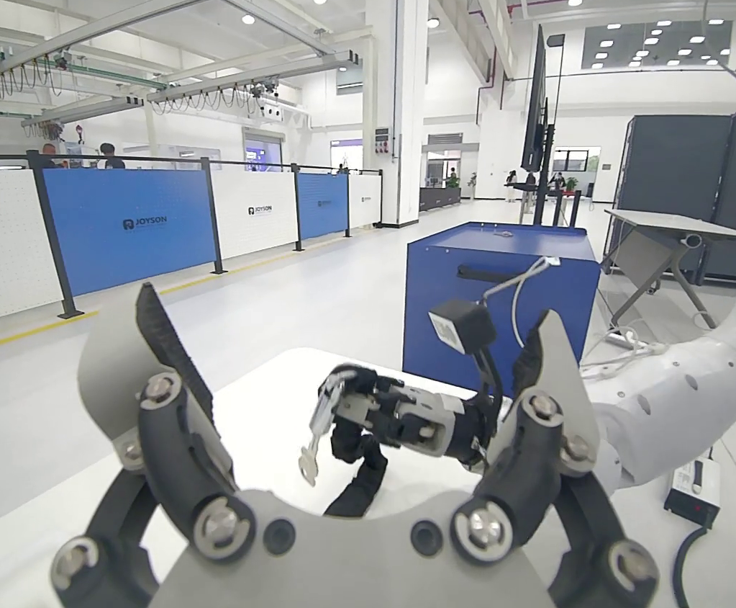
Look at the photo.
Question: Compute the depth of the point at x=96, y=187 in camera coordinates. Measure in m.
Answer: approximately 2.56 meters

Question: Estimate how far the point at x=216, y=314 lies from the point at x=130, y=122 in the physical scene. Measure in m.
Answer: approximately 4.99 meters

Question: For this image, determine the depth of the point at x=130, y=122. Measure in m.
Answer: approximately 5.35 meters

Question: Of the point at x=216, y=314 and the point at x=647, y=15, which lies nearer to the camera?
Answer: the point at x=216, y=314

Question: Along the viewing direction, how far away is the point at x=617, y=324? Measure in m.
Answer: approximately 2.47 meters

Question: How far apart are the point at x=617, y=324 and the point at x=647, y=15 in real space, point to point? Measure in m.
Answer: approximately 5.88 meters

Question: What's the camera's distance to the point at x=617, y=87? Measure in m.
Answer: approximately 5.33 meters

